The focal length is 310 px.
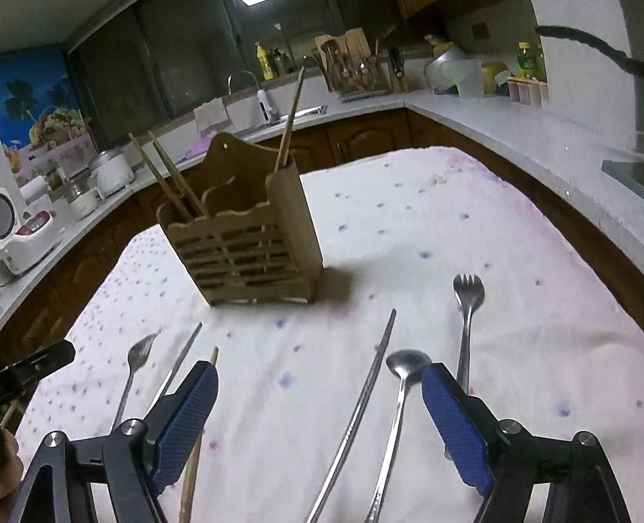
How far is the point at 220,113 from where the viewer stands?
1657mm

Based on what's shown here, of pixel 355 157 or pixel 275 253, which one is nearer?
pixel 275 253

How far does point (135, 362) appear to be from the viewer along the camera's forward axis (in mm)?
296

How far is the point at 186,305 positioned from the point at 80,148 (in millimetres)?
2274

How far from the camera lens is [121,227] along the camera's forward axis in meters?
1.281

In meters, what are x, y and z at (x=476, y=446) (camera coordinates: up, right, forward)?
(-0.049, 0.042, 0.063)

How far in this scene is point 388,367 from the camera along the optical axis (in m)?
0.226

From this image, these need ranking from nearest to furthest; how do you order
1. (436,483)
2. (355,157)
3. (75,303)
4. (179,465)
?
1. (179,465)
2. (436,483)
3. (75,303)
4. (355,157)

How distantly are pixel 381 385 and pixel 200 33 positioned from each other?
225.7cm

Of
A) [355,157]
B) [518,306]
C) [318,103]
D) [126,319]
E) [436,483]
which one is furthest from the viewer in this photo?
[318,103]

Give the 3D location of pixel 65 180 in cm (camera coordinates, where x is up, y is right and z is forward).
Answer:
(56.5, -164.0, 139.0)

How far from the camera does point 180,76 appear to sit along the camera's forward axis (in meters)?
1.659

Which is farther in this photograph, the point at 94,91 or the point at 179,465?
the point at 94,91

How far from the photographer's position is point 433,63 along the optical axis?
1.031m

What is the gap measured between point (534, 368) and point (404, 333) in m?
0.115

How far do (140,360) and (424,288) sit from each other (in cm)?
32.7

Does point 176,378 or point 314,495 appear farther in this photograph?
point 176,378

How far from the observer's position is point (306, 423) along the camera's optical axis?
0.665 ft

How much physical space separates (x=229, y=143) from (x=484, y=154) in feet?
1.668

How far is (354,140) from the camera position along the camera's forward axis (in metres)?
1.258

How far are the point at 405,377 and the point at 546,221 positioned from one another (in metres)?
0.290

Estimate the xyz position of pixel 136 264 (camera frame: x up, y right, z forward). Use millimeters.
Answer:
(0, -386, 553)

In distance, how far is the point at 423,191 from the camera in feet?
1.508
